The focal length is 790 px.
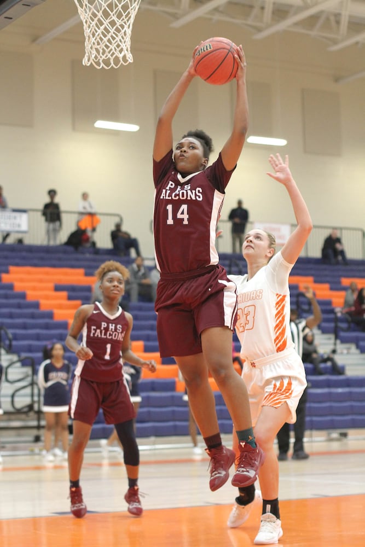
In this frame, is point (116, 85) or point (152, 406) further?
point (116, 85)

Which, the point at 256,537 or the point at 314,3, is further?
the point at 314,3

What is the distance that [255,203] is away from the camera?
966 inches

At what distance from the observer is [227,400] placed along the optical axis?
14.2 ft

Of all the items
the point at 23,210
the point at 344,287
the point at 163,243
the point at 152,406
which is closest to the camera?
the point at 163,243

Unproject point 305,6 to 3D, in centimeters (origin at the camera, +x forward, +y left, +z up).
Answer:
(2053, -318, 693)

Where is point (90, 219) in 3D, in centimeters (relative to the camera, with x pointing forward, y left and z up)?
(2022, 237, 138)

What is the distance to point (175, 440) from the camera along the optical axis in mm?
13070

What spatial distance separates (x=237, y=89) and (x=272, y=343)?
1.70 meters

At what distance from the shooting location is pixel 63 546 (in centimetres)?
475

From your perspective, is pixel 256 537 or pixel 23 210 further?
pixel 23 210

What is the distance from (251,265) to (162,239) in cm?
131

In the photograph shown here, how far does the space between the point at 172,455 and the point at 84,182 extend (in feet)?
40.3

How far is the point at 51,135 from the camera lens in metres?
22.0

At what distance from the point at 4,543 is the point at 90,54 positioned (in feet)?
12.9

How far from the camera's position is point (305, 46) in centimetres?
2516

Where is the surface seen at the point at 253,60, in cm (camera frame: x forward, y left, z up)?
(2434, -219, 656)

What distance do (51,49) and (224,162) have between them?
18679 mm

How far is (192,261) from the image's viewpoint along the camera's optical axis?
172 inches

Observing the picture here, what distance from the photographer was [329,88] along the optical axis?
25.7 metres

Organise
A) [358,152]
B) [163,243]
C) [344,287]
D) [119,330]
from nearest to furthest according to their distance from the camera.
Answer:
[163,243] < [119,330] < [344,287] < [358,152]

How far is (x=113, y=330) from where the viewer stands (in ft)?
21.3

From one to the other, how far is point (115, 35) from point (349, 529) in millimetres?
4405
